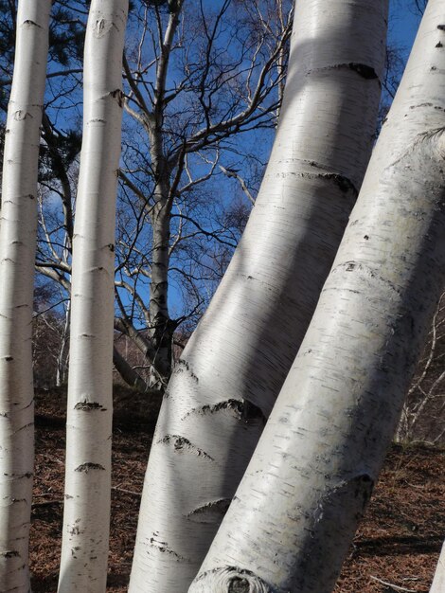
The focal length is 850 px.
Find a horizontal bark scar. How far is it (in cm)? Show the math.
Pixel: (233, 407)
Endpoints: (183, 416), (262, 412)
Size in the image = sqrt((262 - 183)**2 + (416 - 412)**2) = 79 px
True size ~ 11.1 cm
Depth = focal length * true size / size in the image = 850 * 11.1 / 79 = 119.4 cm
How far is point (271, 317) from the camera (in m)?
1.185
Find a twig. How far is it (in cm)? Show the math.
Pixel: (393, 585)
Endpoints: (369, 577), (417, 592)
Size in the image = sqrt((417 - 369)**2 + (592 - 577)**2) = 50 px
True size ~ 13.1 cm
Depth = focal length * true size / size in the image = 850 * 13.1 / 50 = 222.7 cm
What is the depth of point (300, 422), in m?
0.995
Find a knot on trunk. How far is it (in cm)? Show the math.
Pixel: (230, 582)
Endpoints: (194, 581), (283, 591)
Size in the image = sqrt((283 - 194)**2 + (591 - 581)**2) = 90 px
True size ~ 10.3 cm
Depth = focal length * true size / size in the image = 850 * 10.3 / 90 = 97.3 cm
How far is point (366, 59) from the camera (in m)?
1.259
